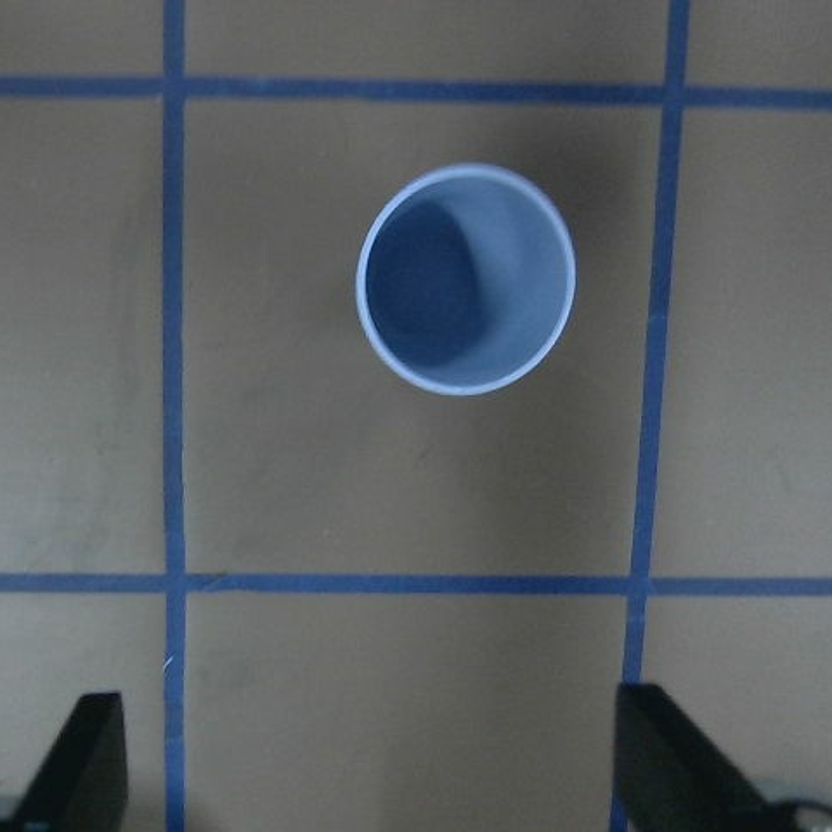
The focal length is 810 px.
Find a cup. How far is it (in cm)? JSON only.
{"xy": [465, 273], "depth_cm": 38.8}
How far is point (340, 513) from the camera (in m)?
0.406
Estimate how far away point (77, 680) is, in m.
0.416
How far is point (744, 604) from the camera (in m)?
0.415
